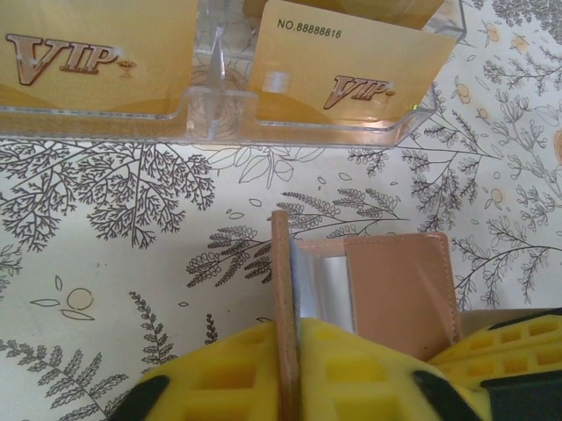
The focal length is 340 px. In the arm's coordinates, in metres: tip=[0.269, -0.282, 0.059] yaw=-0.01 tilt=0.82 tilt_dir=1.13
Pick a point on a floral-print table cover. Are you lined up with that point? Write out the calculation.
Floral-print table cover: pixel (135, 243)
Going straight down, the gripper lands at: (244, 328)
Gap right in the image ≈ -0.042 m
Gap up in the image ≈ 0.031 m
Image right, in the arm's axes = (cos(yaw), sin(yaw)) = (cos(-0.01), sin(-0.01)) = (1.000, -0.010)
Image up, in the arm's axes = (-sin(yaw), cos(yaw)) = (0.010, 1.000)
Move = gap right × image right + gap up × image up = -0.042 × (1.000, -0.010) + 0.031 × (0.010, 1.000) = (-0.042, 0.031) m
New position = tip + move = (0.269, -0.282) + (-0.042, 0.031) = (0.227, -0.251) m
Distance to move = √((-0.042)² + 0.031²) = 0.052 m
Lined up (within 0.02 m)? 0.052 ≥ 0.02, so no
